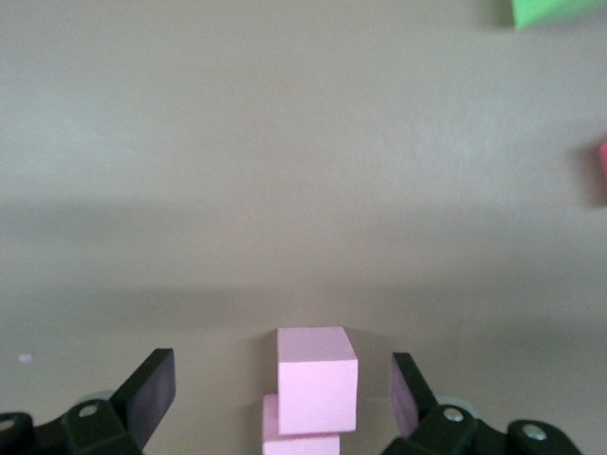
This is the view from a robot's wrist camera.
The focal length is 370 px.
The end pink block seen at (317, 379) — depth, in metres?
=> That's 0.258 metres.
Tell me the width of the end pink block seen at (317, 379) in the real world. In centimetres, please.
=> My estimate is 5.7 centimetres.
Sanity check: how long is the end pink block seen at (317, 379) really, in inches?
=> It comes to about 3.2 inches.
